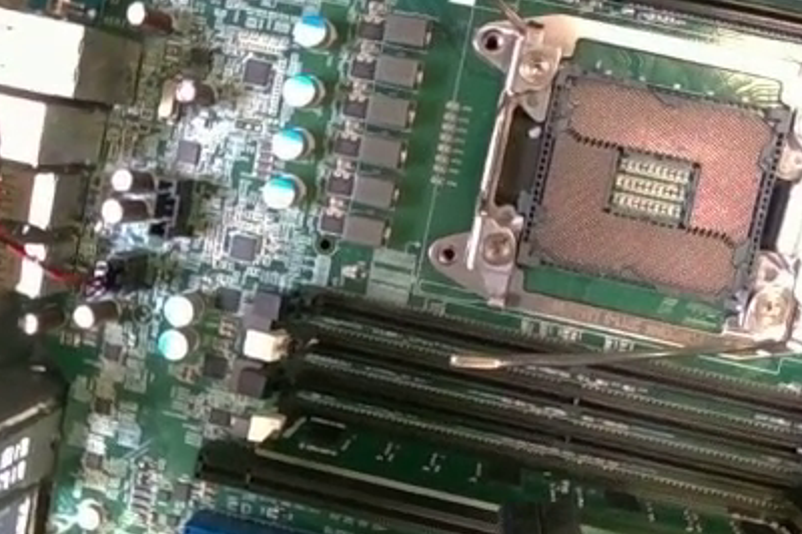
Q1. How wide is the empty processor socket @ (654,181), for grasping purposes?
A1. About 5.9 centimetres across.

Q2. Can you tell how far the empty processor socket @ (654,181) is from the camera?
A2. 20.3 centimetres.

